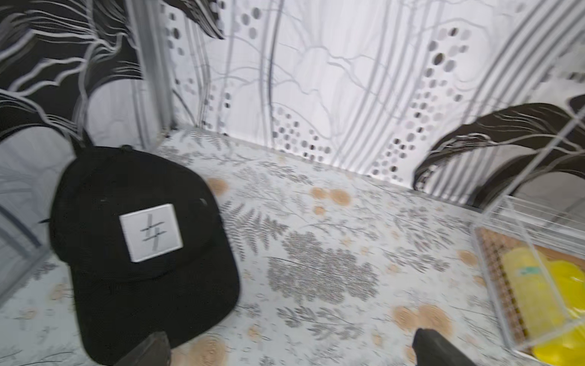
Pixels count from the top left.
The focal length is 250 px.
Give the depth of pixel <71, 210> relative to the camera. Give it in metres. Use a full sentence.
The estimated depth of pixel <71, 210> from the camera is 0.255 metres.
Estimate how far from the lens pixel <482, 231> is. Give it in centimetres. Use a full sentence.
The range from the camera to pixel <482, 231> is 44.0 centimetres.
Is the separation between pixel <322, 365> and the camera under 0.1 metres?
nope
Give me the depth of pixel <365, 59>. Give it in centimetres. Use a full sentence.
The range from the camera to pixel <365, 59> is 42.5 centimetres.
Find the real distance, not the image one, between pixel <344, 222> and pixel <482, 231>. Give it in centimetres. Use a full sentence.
Taking depth into account, pixel <344, 222> and pixel <482, 231> are 24.4 centimetres apart.
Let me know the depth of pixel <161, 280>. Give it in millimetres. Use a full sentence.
Pixel <161, 280> lies at roughly 273 millimetres from the camera.
